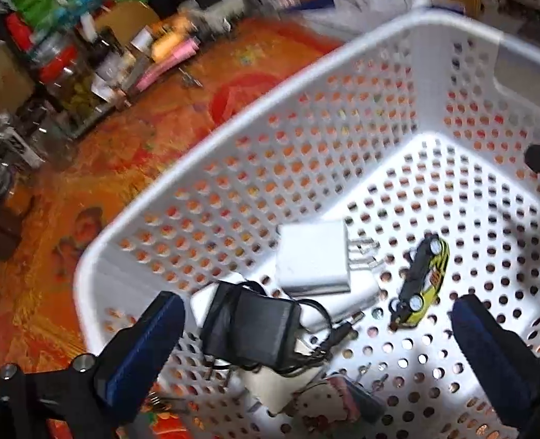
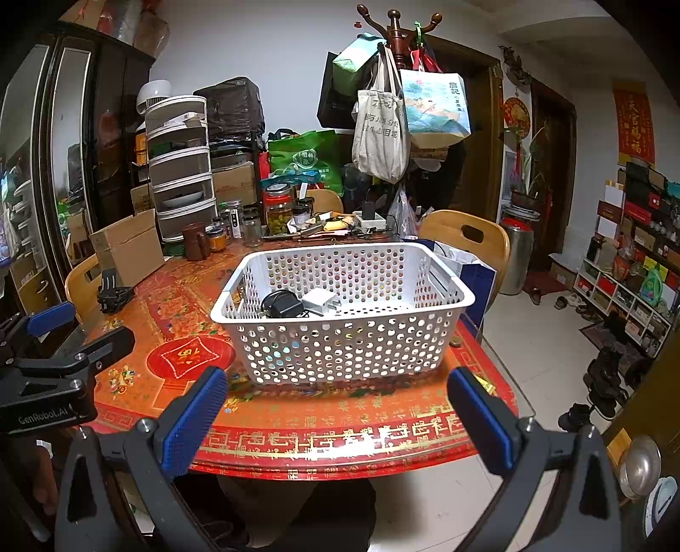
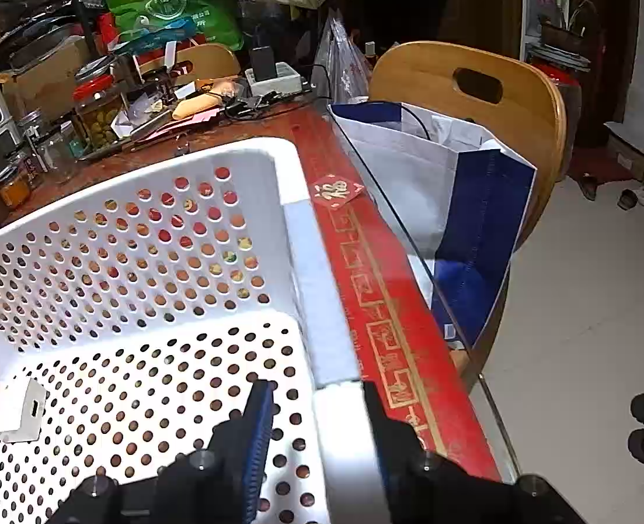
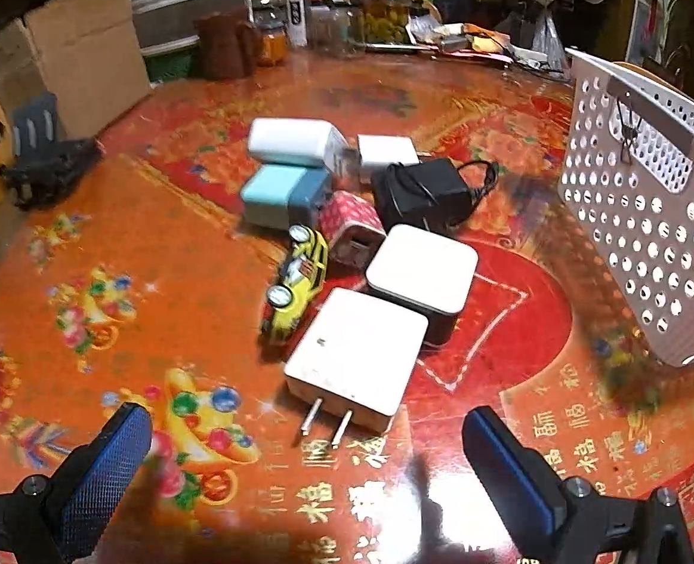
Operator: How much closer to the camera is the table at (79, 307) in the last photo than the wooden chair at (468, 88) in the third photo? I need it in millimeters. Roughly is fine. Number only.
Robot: 352
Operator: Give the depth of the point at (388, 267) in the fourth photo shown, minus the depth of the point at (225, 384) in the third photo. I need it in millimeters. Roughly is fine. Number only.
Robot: -35
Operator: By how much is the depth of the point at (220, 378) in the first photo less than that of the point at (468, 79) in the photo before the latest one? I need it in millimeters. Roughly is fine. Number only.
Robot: 337
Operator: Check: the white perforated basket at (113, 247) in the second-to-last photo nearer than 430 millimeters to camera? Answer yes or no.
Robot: Yes.
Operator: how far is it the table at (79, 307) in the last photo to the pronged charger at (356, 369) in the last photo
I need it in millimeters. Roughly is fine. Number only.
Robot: 184
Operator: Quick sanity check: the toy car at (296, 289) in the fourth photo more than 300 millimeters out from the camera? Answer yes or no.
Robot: No.
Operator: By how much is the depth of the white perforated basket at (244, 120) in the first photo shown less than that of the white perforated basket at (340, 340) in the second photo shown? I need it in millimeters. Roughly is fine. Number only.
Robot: 103
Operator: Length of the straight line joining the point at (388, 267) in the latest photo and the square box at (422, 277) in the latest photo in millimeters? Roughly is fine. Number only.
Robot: 16
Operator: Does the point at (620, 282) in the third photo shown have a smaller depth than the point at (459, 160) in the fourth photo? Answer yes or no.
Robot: No.
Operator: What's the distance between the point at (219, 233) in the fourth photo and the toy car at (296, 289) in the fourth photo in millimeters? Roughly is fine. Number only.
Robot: 106
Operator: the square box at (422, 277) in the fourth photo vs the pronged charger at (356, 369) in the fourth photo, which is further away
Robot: square box
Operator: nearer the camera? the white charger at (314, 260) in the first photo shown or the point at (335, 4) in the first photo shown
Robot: white charger at (314, 260) in the first photo shown
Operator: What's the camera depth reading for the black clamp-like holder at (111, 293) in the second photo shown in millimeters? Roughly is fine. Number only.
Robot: 496
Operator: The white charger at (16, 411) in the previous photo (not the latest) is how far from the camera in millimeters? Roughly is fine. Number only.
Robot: 175
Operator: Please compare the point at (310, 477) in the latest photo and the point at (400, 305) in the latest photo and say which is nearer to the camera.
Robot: point at (310, 477) in the latest photo
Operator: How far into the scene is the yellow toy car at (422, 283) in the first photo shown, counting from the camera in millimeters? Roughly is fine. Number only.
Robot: 178
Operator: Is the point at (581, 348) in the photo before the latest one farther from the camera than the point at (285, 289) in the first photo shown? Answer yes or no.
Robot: Yes.
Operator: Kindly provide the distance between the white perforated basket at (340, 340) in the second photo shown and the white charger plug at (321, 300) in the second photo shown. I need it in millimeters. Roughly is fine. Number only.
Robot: 133
